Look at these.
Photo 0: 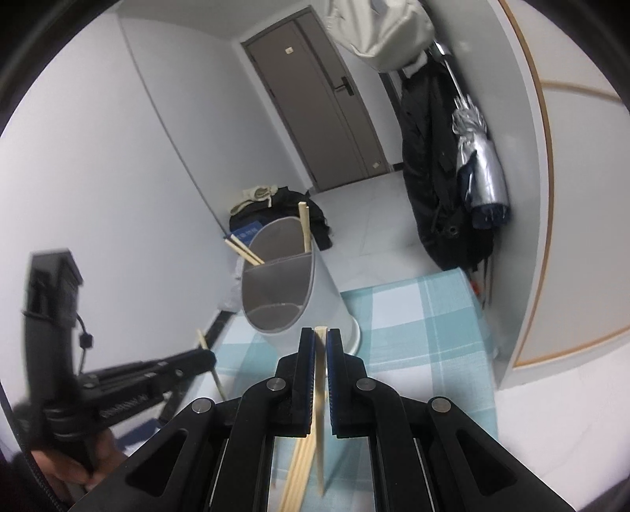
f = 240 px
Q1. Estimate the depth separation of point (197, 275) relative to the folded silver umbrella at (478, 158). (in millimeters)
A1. 906

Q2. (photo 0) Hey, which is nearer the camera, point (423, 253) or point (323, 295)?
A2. point (323, 295)

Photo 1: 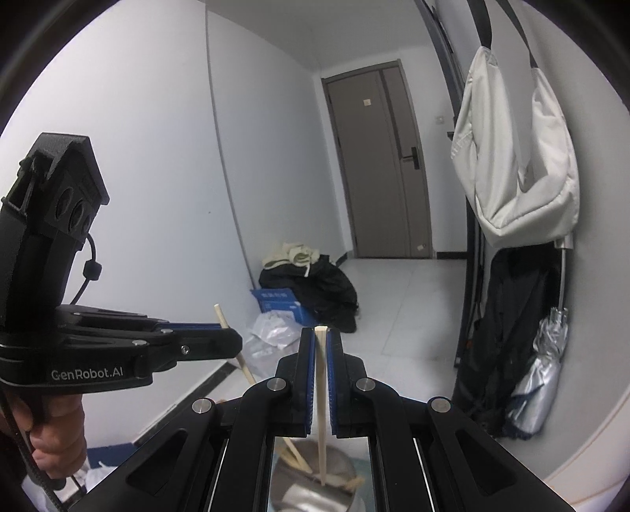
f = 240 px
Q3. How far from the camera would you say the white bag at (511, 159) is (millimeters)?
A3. 230

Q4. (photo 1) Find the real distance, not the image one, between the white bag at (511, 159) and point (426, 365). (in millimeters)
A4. 1036

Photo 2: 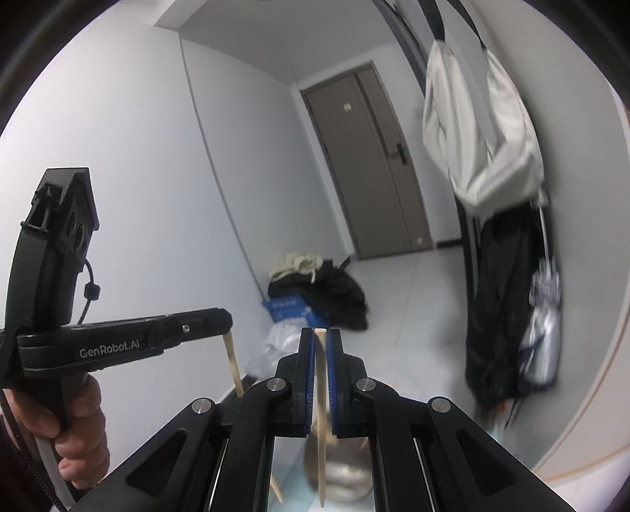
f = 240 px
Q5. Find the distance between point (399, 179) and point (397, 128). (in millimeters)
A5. 514

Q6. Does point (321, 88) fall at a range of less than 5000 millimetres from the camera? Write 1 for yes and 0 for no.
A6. 1

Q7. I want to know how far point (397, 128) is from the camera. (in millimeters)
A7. 1931

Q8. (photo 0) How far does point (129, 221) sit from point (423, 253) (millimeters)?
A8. 1409

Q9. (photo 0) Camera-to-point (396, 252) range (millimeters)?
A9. 1184

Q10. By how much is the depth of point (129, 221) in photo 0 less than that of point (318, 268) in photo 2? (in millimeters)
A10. 590

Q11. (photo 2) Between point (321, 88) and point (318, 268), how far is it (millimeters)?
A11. 1999

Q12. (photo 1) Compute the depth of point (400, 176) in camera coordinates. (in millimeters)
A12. 2106

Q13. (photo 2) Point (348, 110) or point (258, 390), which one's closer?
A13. point (258, 390)

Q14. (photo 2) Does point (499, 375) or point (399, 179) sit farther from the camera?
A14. point (399, 179)

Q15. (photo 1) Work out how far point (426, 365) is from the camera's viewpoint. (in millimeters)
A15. 1035

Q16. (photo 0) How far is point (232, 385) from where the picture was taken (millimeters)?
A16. 341

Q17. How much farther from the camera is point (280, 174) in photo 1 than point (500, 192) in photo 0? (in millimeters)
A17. 1340

